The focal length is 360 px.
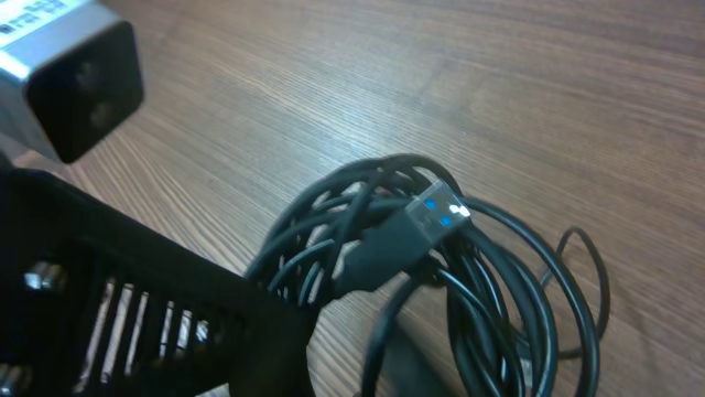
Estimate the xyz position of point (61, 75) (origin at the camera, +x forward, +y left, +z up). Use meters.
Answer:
(0.102, 0.083, 0.035)

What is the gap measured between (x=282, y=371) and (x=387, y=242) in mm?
48

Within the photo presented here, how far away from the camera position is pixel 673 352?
0.18m

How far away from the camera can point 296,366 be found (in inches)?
4.06

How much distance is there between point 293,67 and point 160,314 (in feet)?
1.02

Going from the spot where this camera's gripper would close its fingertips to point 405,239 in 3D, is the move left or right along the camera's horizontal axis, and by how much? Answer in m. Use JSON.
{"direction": "right", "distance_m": 0.018}

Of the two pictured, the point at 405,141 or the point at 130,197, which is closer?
the point at 405,141

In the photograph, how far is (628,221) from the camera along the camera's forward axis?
8.24 inches

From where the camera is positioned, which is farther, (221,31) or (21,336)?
(221,31)

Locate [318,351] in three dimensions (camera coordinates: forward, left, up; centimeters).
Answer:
(25.4, 2.1, -10.9)

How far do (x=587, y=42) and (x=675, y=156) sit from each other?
0.10 metres

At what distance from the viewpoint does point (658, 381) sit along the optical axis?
0.598 feet

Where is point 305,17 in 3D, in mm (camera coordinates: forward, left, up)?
(375, 46, 190)

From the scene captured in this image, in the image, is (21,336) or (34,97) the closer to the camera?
(21,336)

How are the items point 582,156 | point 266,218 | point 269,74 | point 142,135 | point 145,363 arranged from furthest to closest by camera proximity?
1. point 142,135
2. point 269,74
3. point 266,218
4. point 582,156
5. point 145,363

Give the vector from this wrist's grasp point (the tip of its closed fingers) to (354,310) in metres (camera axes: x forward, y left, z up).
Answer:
(0.159, -0.004, -0.045)

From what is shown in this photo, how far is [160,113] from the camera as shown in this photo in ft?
1.36

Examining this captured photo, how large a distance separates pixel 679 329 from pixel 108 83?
0.931 ft

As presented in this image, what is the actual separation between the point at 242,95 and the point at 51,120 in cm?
27.8

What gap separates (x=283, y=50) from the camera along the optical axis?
0.37 metres

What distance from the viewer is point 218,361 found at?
0.09 m

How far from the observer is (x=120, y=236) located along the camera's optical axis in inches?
3.46

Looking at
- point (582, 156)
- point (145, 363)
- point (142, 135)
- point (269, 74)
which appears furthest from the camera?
point (142, 135)

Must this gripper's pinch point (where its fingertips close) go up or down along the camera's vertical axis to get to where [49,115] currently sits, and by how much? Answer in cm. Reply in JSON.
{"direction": "up", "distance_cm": 5.9}

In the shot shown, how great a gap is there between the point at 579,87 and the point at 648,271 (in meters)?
0.13

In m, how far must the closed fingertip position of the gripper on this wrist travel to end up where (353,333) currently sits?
0.17

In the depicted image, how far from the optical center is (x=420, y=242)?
110mm
